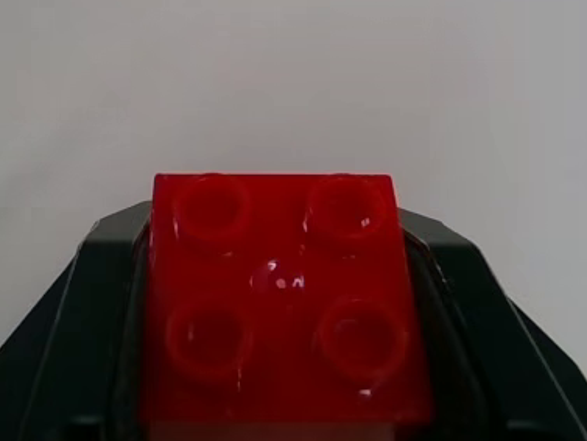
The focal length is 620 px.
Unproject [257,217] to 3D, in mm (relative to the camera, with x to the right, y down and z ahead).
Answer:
(-5, 0, 76)

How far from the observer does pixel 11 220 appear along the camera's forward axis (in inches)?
4.45

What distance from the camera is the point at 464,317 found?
67mm

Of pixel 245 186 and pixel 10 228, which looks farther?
pixel 10 228

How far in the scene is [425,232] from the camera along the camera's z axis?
0.265ft

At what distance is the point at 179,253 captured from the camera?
0.07m

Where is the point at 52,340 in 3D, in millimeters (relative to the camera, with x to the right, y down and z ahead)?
(-24, 12, 60)

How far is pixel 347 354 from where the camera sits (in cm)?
6.9

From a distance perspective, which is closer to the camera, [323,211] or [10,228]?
[323,211]

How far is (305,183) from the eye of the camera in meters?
0.08

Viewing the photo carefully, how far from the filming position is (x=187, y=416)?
6.5 cm

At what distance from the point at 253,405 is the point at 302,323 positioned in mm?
11

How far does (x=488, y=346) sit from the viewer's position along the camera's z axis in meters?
0.06

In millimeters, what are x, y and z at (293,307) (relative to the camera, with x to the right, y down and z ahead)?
(0, 10, 71)

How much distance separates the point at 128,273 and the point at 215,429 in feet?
0.06

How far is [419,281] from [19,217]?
7.8 centimetres

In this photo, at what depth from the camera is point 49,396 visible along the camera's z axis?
5.6cm

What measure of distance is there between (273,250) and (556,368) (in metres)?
0.03

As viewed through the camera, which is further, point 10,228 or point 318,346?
point 10,228
